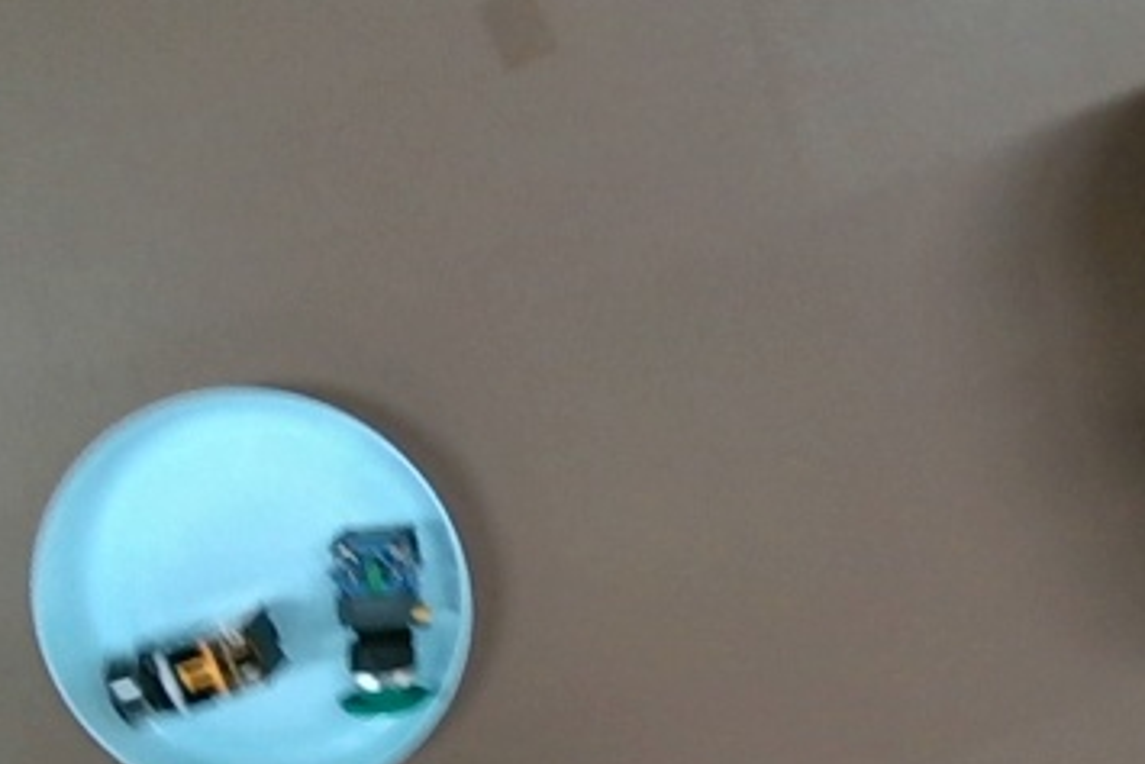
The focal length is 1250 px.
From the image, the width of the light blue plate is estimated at one hundred eighty-eight millimetres.
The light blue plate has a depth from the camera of five hundred forty-three millimetres.
